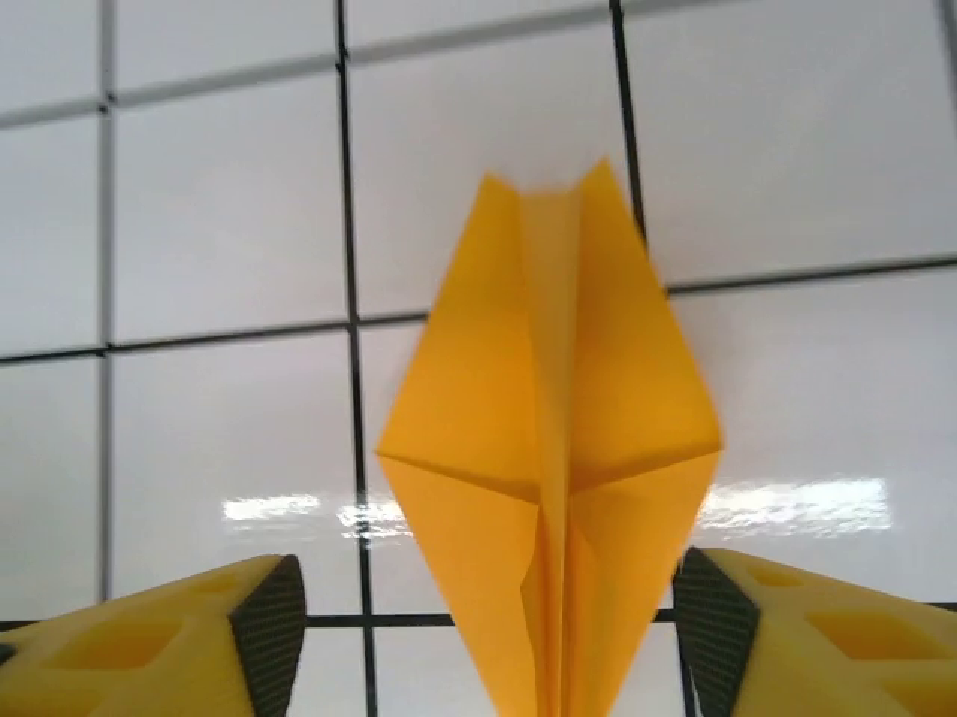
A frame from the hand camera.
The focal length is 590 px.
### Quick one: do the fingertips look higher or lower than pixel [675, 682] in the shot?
higher

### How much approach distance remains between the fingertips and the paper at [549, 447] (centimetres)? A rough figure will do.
about 9 centimeters

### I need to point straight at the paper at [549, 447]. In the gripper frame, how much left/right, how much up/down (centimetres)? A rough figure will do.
right by 2 centimeters, then down by 3 centimeters

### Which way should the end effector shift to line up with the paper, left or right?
right

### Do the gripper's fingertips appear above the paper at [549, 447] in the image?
no

